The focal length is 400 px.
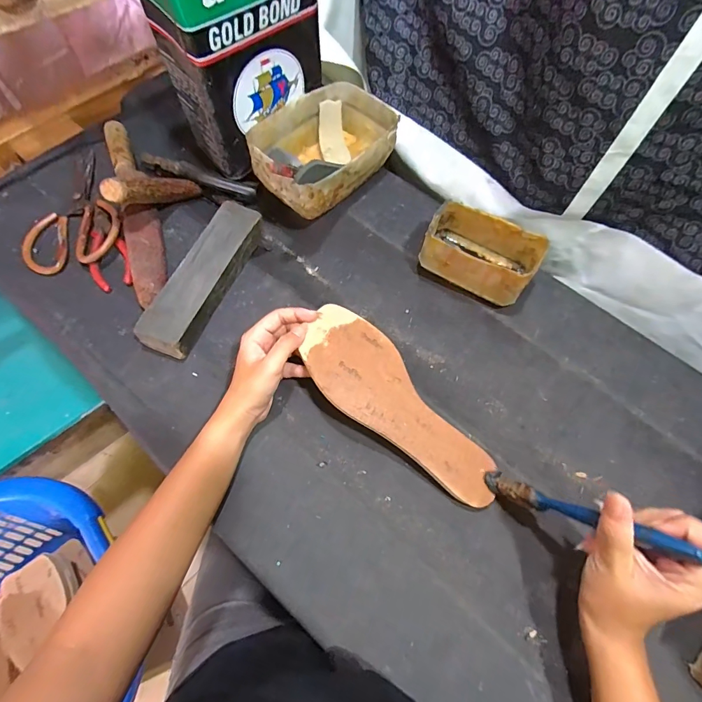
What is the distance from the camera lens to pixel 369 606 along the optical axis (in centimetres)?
34.2

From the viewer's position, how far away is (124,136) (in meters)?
0.538

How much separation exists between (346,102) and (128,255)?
0.350 meters

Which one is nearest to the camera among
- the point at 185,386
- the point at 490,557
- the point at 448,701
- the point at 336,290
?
the point at 448,701

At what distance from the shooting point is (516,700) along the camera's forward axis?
0.318 m

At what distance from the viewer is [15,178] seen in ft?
1.715

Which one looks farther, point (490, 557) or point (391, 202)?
point (391, 202)

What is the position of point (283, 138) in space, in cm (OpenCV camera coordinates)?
(-9.0, -28.2, 52.8)

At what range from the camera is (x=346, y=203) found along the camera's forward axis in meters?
0.534

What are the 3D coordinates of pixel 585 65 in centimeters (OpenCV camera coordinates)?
(26.4, -32.2, 45.0)

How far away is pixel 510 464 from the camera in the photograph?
1.323ft

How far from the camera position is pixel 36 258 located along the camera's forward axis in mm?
461

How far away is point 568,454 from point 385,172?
16.73 inches

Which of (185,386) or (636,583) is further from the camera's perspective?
(185,386)

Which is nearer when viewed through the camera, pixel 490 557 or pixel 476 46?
pixel 490 557

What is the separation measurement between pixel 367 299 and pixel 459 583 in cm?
32.5

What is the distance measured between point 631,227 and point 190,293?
616 millimetres

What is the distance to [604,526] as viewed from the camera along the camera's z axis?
26.9 centimetres

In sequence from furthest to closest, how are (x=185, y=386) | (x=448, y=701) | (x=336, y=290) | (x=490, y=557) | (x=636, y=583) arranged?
(x=336, y=290) > (x=185, y=386) > (x=490, y=557) > (x=448, y=701) > (x=636, y=583)

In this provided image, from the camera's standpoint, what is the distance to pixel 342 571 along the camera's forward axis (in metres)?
0.353

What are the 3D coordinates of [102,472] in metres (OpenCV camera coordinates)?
(-0.735, 0.361, 1.178)

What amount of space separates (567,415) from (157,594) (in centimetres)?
42.6

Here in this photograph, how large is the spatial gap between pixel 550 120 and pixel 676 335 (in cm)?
41.0
